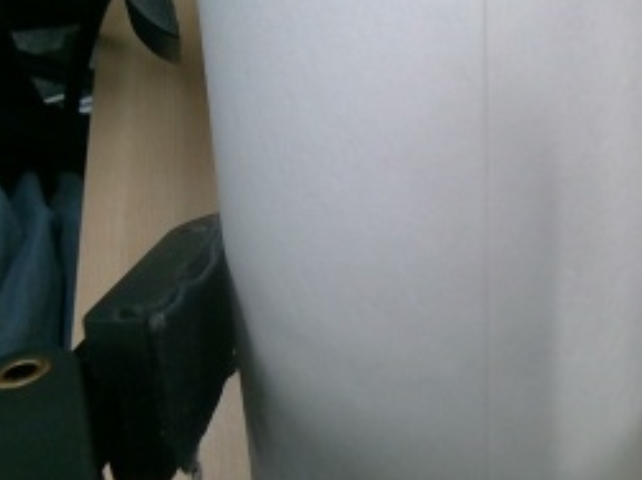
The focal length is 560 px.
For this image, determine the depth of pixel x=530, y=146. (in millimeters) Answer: 56
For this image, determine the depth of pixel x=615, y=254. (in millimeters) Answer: 61
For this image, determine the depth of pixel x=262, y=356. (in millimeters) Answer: 77
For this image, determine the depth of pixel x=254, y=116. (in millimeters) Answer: 67
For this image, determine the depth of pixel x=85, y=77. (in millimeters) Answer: 377
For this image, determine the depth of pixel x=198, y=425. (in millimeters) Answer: 78
